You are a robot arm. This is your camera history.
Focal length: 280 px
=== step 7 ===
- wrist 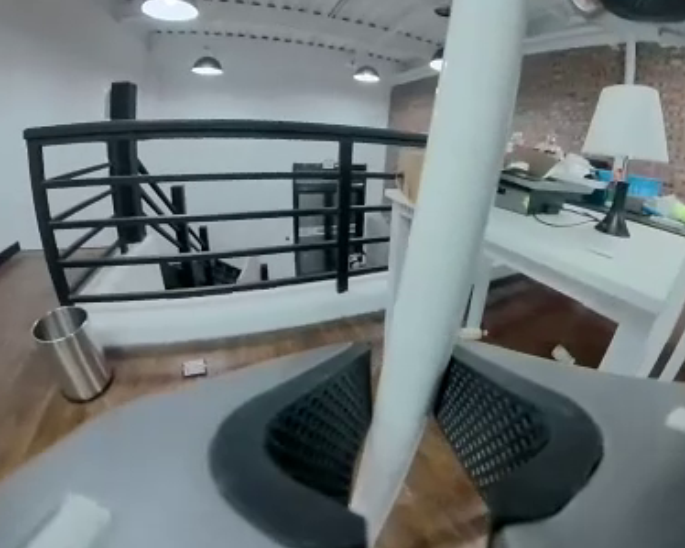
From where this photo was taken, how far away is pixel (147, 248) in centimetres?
About 209 cm.

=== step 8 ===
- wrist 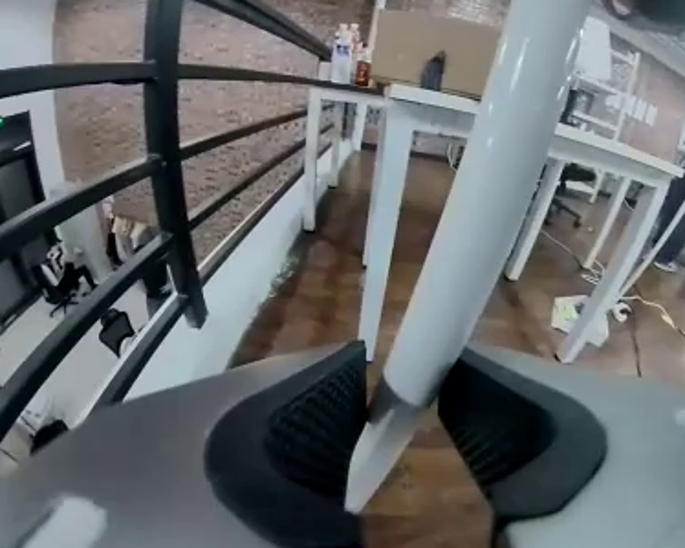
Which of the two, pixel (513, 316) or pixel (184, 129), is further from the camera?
Pixel (184, 129).

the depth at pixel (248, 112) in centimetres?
About 311 cm.

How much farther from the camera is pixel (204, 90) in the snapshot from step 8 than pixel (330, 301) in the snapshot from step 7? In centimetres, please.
149 cm.

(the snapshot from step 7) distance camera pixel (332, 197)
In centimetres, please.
About 676 cm.

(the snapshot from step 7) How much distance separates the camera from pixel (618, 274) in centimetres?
About 31 cm.

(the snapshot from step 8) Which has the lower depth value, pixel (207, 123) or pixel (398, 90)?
Pixel (398, 90).

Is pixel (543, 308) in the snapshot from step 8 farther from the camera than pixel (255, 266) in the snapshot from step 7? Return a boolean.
False

